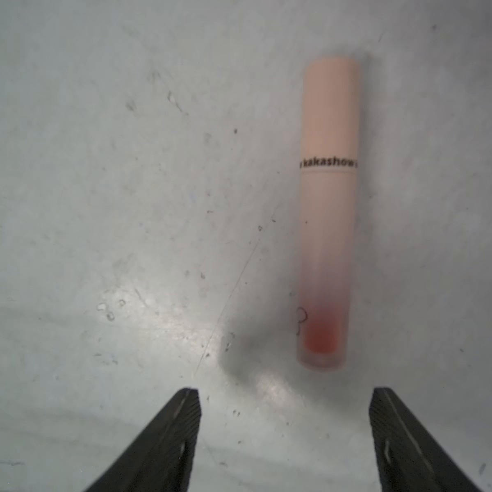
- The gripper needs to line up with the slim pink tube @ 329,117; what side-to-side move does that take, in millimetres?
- Around 13 millimetres to the right.
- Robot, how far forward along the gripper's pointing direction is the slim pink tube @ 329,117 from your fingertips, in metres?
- 0.031 metres forward.
